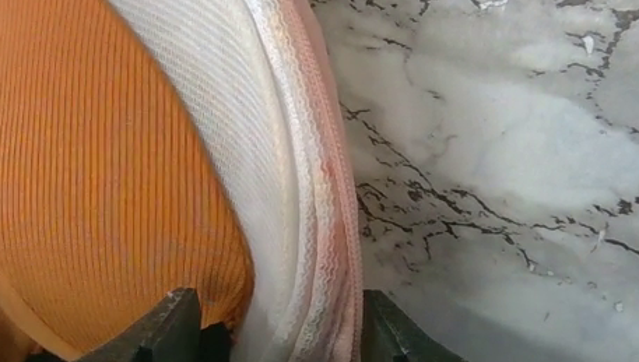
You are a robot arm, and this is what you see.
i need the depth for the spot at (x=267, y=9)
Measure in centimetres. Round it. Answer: 12cm
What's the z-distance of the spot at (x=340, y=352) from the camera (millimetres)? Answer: 132mm
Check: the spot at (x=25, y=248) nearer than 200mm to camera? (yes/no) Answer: yes
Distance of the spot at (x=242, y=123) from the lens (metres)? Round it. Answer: 0.14m
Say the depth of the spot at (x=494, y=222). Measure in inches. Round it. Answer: 5in
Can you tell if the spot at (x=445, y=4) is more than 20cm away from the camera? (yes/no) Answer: no
